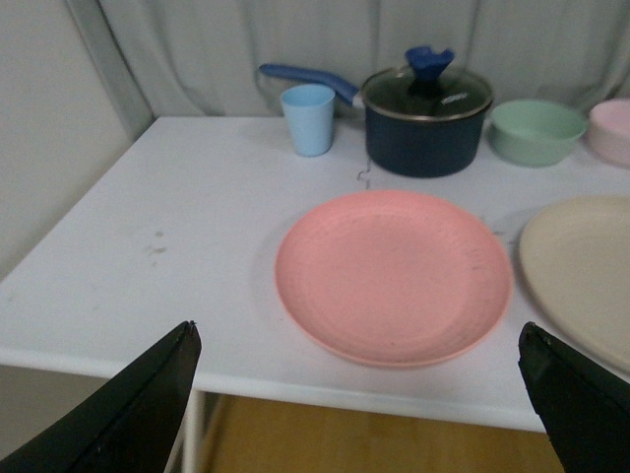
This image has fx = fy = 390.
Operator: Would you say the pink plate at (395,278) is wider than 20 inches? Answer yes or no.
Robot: no
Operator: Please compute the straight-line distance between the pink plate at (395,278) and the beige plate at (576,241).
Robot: 7.9 inches
